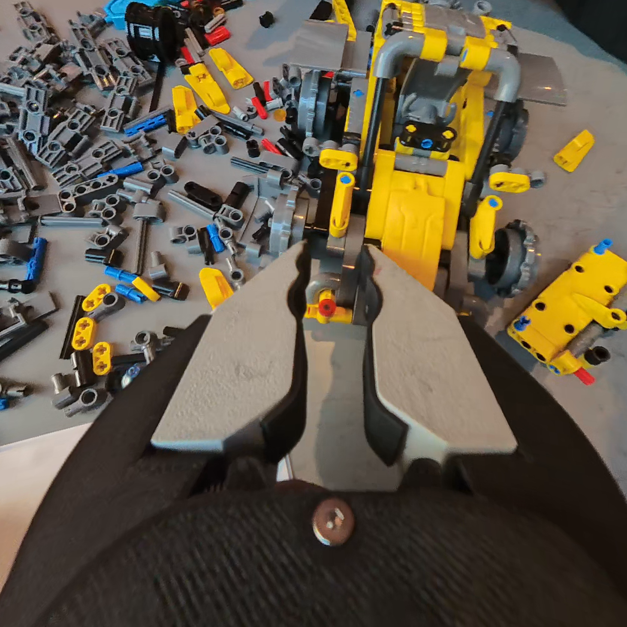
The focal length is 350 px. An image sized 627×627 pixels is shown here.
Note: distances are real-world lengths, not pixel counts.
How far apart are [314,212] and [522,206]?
131 millimetres

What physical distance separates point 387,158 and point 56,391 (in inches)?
7.14

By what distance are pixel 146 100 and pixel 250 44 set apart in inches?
3.23

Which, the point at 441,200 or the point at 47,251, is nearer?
the point at 441,200

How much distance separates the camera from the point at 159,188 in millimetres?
199

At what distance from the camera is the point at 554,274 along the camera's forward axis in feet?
0.62

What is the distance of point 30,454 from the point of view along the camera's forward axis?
6.61 inches

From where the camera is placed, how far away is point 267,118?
0.21 m

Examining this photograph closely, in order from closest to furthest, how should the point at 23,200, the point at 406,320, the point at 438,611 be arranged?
the point at 438,611
the point at 406,320
the point at 23,200

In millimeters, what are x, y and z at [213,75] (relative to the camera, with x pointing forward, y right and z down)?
(219, -65, -160)

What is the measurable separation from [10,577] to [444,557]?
0.06 m

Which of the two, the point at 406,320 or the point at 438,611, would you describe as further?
the point at 406,320

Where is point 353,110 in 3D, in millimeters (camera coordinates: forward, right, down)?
(148, 19, -94)

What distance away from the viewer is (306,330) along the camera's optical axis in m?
0.18

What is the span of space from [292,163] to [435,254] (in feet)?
0.34

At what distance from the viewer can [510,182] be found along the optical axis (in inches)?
5.06

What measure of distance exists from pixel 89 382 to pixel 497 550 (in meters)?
0.18

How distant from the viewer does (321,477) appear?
0.546ft

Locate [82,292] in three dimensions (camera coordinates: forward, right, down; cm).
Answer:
(18.6, -11.7, -1.3)

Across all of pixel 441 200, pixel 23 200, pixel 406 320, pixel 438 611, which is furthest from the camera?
pixel 23 200

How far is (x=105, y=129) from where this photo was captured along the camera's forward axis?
0.20 m

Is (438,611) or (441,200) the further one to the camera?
(441,200)

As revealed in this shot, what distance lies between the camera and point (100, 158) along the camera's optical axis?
19.5 cm
